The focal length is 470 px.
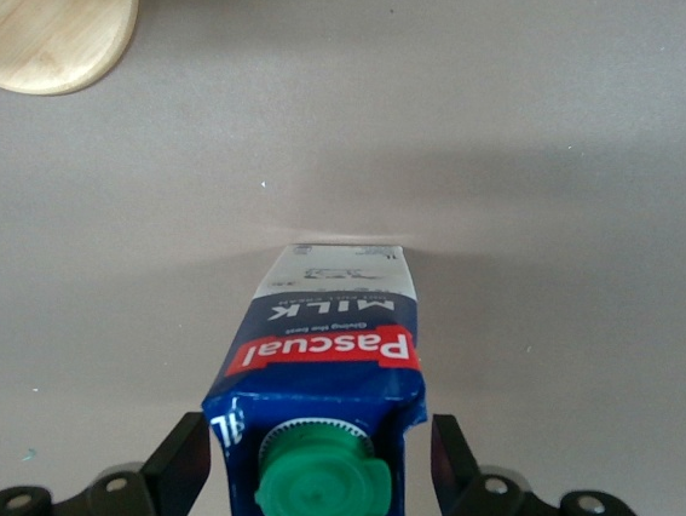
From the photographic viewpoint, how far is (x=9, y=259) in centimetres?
31.3

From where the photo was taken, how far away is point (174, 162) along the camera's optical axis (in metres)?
0.294

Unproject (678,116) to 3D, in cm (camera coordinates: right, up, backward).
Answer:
(20.2, 8.5, -28.0)

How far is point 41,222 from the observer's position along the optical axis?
0.306 m

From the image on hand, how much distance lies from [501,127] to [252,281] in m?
0.185

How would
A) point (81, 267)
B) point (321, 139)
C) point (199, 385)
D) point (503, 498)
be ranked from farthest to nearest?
point (199, 385) > point (81, 267) > point (321, 139) > point (503, 498)

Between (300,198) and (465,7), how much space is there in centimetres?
14.5

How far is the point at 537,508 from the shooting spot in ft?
0.350

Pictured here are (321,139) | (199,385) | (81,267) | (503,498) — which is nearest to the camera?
(503,498)

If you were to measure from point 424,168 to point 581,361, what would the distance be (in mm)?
175

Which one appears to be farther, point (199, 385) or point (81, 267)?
point (199, 385)

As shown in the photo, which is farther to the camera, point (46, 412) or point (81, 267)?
point (46, 412)

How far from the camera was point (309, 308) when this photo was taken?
0.175m

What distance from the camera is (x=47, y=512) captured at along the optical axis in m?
0.102

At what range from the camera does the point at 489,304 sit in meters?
0.313

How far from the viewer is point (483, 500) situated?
10.2cm

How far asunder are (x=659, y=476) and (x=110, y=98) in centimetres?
46.4

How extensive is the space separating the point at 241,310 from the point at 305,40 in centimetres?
17.4

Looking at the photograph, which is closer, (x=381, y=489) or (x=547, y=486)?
(x=381, y=489)

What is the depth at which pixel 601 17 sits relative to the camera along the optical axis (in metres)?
0.268

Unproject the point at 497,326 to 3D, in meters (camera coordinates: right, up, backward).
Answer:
(0.105, -0.047, -0.316)

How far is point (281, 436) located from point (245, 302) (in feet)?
0.659

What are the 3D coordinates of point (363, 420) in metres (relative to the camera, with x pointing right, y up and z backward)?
(0.005, -0.043, -0.123)
